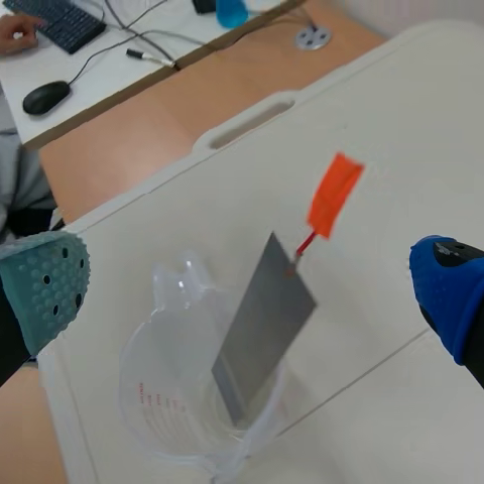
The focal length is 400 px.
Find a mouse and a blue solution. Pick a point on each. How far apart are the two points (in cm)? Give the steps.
Mouse: at (45, 96), depth: about 82.1 cm
Blue solution: at (234, 15), depth: about 86.2 cm
Difference in the image plane: about 43.6 cm
Depth difference = 86.2 - 82.1 = 4.1 cm
Straight-line distance = sqrt(difference in the image plane^2 + depth difference^2) = sqrt(43.6^2 + 4.1^2) = 43.8 cm
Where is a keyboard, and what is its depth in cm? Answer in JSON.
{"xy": [71, 27], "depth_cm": 95.2}
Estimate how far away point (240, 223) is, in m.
0.355
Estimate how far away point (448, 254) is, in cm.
9.8
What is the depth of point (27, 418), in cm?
51.2
